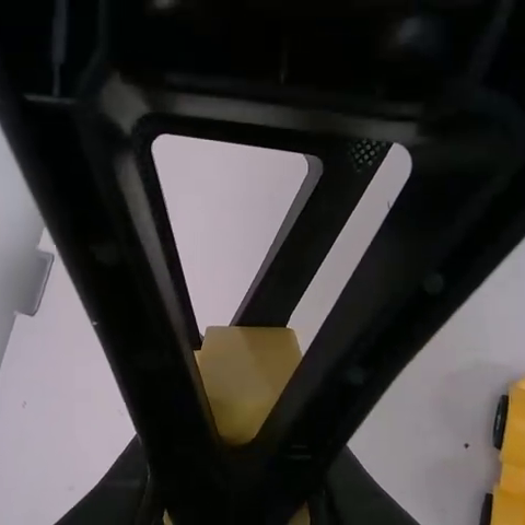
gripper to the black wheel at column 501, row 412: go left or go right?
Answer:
right
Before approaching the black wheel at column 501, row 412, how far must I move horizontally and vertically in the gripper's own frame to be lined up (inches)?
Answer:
right 5.4 and down 3.3
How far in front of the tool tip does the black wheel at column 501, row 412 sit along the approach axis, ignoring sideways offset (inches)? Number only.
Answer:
3.4
